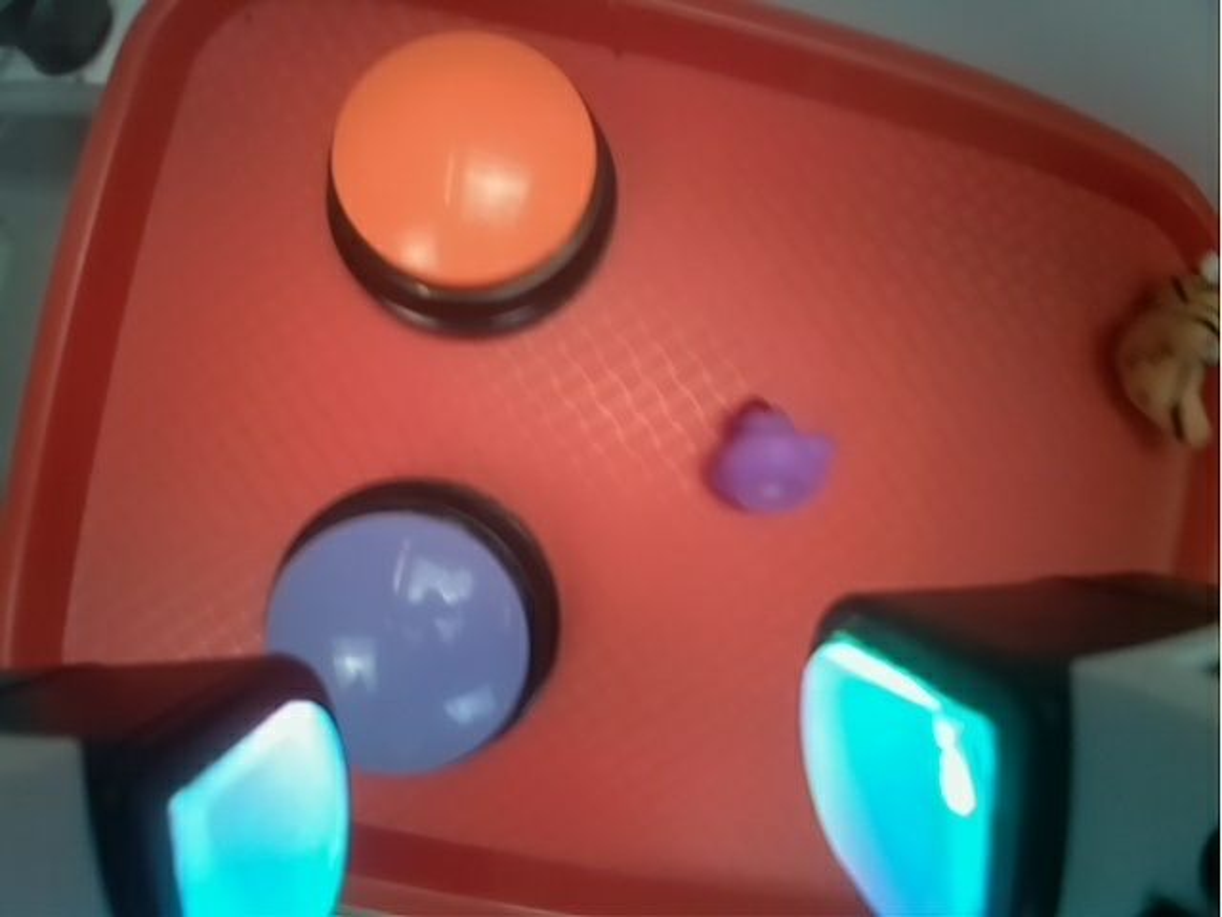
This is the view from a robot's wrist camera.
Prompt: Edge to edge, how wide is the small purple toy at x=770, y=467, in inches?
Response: 1.1 inches

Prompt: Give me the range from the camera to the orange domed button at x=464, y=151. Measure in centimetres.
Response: 16.2 centimetres

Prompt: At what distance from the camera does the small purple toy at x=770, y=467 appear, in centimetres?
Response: 17.6 centimetres

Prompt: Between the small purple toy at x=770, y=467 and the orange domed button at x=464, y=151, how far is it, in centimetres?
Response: 11.8 centimetres

